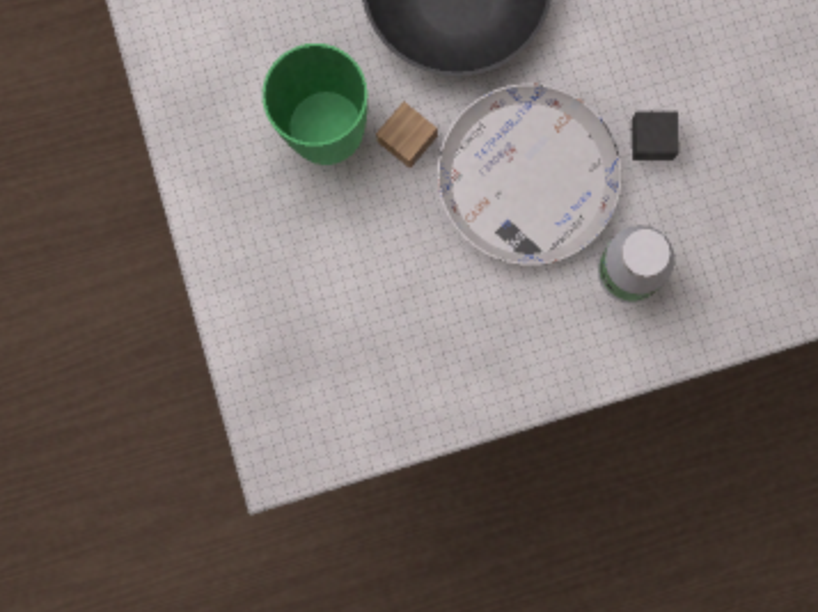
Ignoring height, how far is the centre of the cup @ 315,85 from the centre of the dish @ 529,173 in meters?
0.147
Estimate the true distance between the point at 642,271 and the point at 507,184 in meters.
0.144
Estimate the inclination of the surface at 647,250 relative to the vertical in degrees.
90
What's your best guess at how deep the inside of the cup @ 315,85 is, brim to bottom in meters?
0.100
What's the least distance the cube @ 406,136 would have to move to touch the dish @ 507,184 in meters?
0.007
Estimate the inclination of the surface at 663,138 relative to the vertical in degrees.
90
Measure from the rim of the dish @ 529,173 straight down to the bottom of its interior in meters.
0.018
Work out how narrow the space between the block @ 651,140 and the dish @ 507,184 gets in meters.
0.011
